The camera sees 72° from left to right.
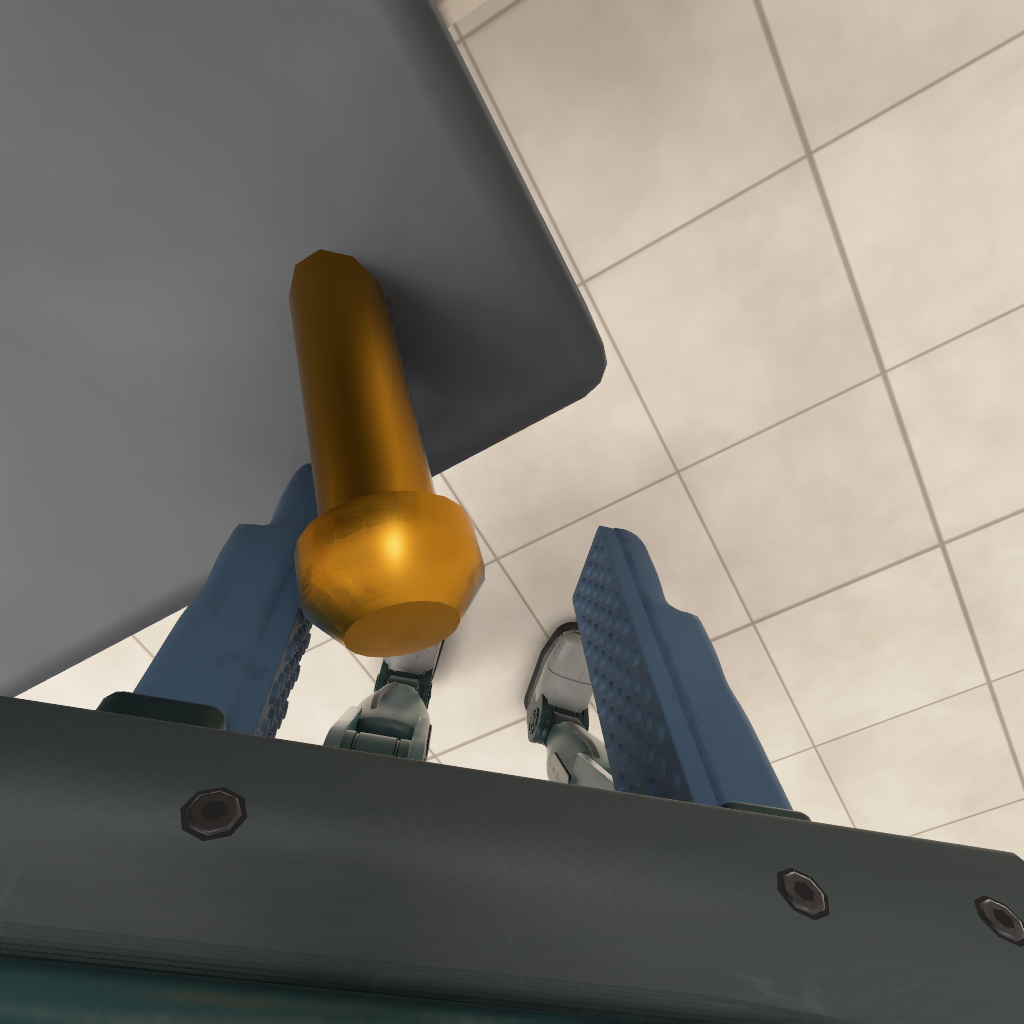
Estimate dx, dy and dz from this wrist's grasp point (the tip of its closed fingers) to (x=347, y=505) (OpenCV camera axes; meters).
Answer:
(-0.012, -0.006, -0.060)

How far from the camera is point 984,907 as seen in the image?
0.218 ft

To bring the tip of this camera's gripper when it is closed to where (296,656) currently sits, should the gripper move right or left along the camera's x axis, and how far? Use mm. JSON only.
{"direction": "left", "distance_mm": 23}

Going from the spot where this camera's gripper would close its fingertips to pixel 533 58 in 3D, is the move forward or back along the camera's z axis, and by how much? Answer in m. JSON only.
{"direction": "forward", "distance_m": 0.649}

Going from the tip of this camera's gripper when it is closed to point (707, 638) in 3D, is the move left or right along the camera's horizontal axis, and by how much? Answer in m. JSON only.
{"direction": "right", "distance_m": 0.043}

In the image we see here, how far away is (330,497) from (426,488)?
0.014 metres

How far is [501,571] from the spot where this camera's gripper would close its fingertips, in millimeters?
950

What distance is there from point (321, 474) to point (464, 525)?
0.024m

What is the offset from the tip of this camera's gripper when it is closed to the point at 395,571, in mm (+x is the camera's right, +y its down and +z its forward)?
(-5, 2, -63)

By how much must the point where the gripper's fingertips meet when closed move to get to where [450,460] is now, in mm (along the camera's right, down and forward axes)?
(-3, -16, -4)

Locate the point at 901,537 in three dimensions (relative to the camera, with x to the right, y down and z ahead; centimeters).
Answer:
(58.4, 3.8, 106.0)

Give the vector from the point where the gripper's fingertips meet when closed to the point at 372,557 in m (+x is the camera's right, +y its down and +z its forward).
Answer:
(-0.008, 0.000, -0.064)

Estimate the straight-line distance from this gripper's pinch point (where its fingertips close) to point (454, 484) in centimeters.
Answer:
88.7

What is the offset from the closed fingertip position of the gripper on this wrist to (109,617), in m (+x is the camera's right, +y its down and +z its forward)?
(-0.084, 0.019, 0.013)

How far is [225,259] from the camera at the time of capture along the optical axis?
129 mm

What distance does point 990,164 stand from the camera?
83.9 cm

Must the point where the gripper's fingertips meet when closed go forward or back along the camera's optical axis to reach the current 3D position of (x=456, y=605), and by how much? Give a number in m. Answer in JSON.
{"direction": "back", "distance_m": 0.057}

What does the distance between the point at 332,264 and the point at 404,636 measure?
0.232ft

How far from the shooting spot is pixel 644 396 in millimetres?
971

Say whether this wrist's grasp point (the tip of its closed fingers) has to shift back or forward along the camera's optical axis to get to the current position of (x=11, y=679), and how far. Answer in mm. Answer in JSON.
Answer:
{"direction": "forward", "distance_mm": 22}
